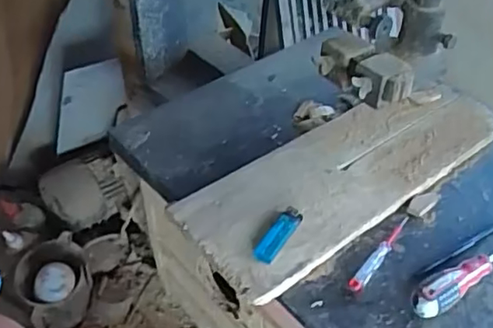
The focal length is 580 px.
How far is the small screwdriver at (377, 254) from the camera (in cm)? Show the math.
Edge pixels: (408, 218), (349, 290)
Real span across the line of sight ≈ 10.7 cm
Span in pixels = √((408 - 349)² + (290 - 218)²) = 93 px
Depth = focal length × real span / span in pixels = 580 × 10.7 / 93 = 66.7 cm
